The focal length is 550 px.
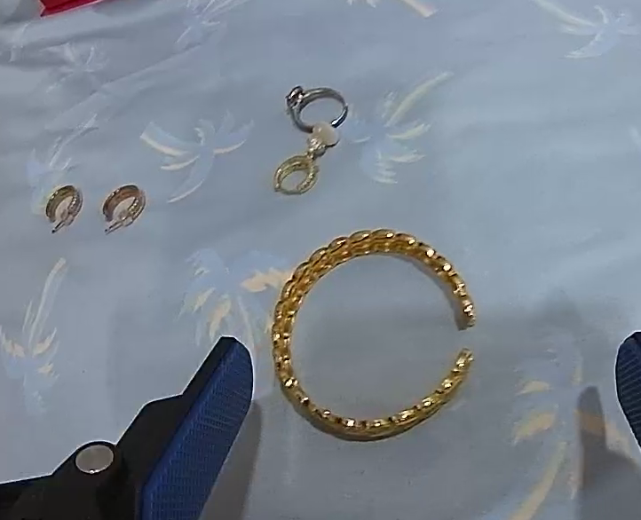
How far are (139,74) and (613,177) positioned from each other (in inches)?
8.53

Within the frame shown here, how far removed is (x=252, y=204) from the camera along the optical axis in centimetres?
19.0

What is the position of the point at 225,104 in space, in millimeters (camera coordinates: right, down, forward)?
(-41, -63, 221)

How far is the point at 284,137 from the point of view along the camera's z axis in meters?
0.201

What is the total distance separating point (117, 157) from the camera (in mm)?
224

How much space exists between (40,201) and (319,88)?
135mm

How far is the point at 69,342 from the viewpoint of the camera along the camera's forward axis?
184mm

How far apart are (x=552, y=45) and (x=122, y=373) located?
198mm

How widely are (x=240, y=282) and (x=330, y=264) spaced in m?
0.030

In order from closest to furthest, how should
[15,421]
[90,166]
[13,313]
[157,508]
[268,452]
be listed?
[157,508]
[268,452]
[15,421]
[13,313]
[90,166]

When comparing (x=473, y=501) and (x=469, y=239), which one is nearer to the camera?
(x=473, y=501)

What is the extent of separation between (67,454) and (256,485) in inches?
2.77

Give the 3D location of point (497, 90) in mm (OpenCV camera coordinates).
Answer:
(63, -61, 185)

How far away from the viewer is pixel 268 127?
8.14 inches

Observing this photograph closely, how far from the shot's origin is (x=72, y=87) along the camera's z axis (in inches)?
10.46

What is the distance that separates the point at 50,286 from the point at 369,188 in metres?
0.130

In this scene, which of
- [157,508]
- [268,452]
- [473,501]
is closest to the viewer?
[157,508]

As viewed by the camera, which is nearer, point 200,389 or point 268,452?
point 200,389

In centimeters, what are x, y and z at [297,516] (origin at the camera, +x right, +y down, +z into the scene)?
(-0.9, 6.7, 13.5)

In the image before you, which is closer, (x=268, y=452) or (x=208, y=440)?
(x=208, y=440)

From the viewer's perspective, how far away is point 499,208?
0.162 m

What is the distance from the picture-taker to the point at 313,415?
0.145 m

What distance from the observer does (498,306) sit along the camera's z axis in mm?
147
